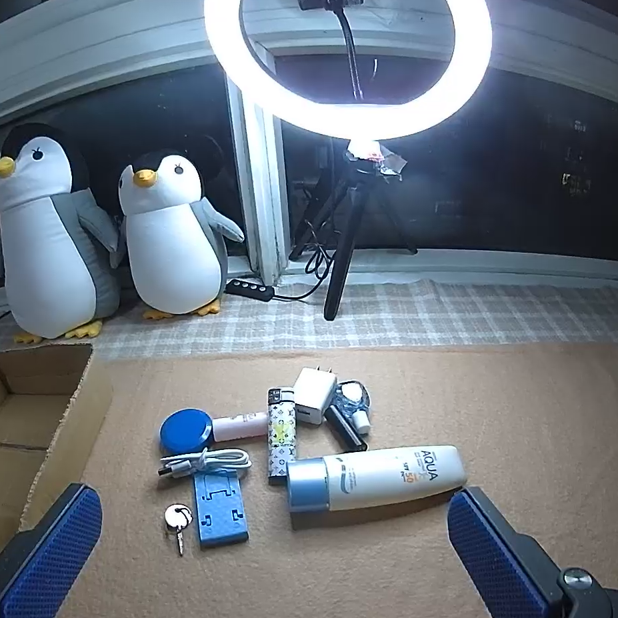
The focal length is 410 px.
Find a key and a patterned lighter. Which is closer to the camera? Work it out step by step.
Key: pixel (178, 518), depth ≈ 31.2 cm
Patterned lighter: pixel (279, 440), depth ≈ 34.6 cm
Depths: 31.2 < 34.6
Closer to the camera: key
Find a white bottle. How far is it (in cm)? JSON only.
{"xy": [378, 478], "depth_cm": 29.8}
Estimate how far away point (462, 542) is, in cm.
9.6
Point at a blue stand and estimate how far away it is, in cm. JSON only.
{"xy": [219, 510], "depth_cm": 31.1}
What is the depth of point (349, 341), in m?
0.472
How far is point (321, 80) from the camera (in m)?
0.420
